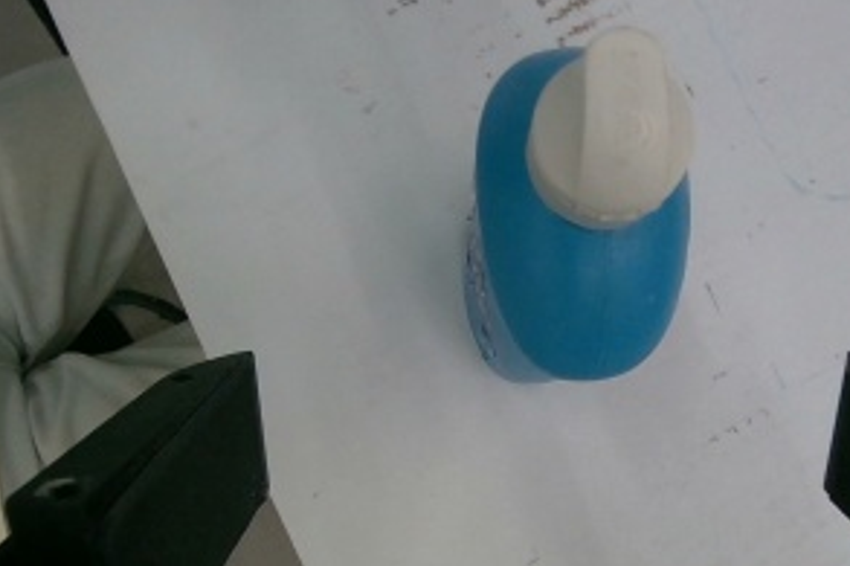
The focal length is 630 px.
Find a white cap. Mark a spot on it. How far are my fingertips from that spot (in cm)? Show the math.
Where the fingertips would meet: at (536, 378), depth ≈ 11.2 cm
White cap: at (607, 146), depth ≈ 11.6 cm
Forward = object depth - fingertip depth = 11.6 - 11.2 = 0.4 cm
Right of the fingertips ≈ 1.3 cm
Down from the fingertips ≈ -4.2 cm
Total distance = √(forward² + right² + down²) = √(0.4² + 1.3² + (-4.2)²) = 4.4 cm
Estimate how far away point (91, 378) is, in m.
0.439
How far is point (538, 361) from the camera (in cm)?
16.1
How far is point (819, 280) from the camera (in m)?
0.322
